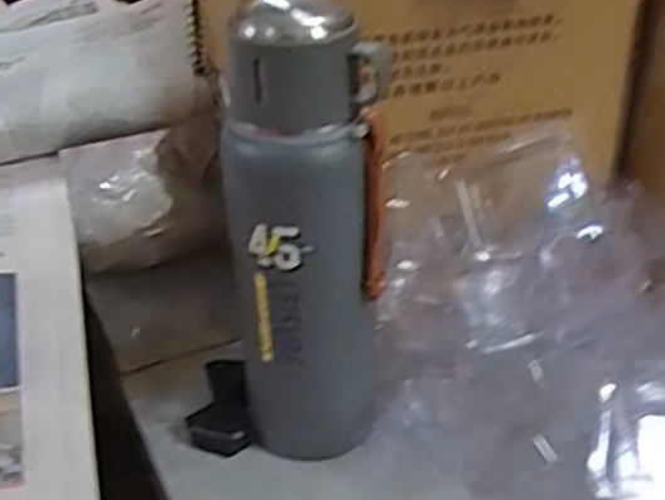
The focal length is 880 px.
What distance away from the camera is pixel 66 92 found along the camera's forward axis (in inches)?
23.88

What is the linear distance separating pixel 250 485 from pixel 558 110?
342 mm

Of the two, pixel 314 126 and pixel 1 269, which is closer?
pixel 314 126

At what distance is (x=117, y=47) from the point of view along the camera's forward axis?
62.9 centimetres

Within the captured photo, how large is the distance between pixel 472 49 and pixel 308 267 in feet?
0.688

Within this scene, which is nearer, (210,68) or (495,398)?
(495,398)

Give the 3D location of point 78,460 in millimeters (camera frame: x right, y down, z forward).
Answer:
(-159, 132, 553)

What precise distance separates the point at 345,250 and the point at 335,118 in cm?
7.3

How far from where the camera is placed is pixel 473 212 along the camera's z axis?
1.945 feet

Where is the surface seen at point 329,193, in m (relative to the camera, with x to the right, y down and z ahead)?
(-0.001, -0.029, 0.458)

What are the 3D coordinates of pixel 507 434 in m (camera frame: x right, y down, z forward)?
(0.108, 0.113, 0.532)

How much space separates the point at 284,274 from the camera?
0.487 meters

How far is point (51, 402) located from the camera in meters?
0.557

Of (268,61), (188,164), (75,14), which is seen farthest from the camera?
(188,164)

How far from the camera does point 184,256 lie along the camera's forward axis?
769 millimetres

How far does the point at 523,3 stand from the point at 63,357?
373mm

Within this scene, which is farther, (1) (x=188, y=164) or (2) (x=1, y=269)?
(1) (x=188, y=164)

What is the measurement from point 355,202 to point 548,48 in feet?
0.750

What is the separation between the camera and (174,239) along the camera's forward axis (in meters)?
0.760

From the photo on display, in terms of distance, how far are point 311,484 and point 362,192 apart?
0.193 m

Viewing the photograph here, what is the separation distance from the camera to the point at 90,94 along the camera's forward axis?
611 mm

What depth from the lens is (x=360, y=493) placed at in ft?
1.744

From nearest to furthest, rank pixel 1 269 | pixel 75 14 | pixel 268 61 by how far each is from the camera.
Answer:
1. pixel 268 61
2. pixel 1 269
3. pixel 75 14
